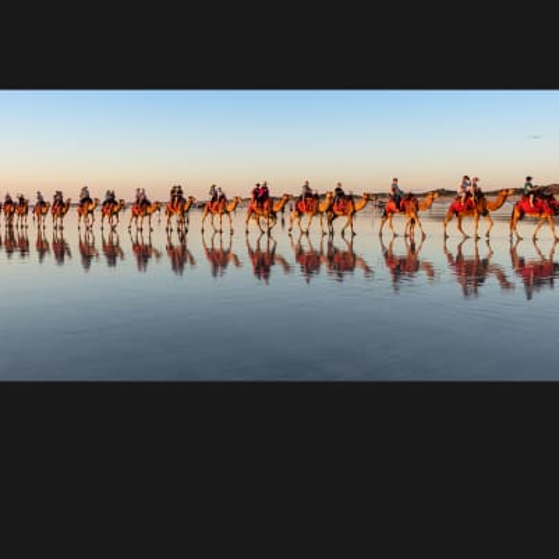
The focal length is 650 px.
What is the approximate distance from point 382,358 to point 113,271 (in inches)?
386

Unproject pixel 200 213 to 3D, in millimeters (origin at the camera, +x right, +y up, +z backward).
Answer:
(-6909, 5696, -56021)

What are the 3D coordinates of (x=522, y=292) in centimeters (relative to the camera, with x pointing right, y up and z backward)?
(427, -22, -1132)

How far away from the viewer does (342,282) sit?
13.1 m

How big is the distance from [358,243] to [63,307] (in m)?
14.3

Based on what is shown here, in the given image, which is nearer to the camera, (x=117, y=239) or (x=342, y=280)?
(x=342, y=280)

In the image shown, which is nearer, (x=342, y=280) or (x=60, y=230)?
(x=342, y=280)

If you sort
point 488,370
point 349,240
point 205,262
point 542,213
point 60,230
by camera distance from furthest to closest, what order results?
point 60,230, point 349,240, point 542,213, point 205,262, point 488,370

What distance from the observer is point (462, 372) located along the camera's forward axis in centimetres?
706

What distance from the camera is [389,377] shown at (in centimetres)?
694

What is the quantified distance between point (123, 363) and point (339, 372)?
2.49 meters

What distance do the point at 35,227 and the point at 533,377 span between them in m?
39.3

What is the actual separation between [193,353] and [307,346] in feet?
4.57

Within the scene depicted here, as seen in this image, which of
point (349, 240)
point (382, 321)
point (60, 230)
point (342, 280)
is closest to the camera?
point (382, 321)

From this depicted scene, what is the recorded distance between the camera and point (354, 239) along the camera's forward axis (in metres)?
25.6

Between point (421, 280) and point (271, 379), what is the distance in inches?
265

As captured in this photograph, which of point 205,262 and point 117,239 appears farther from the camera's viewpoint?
point 117,239

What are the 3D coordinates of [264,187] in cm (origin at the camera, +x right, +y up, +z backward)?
(-68, 407, -2842)

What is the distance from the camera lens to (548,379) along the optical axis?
22.8 feet

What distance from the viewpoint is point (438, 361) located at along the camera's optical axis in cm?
737

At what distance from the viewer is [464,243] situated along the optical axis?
21.4 metres

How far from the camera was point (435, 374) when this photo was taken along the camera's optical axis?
23.0 feet

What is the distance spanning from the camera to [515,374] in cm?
702
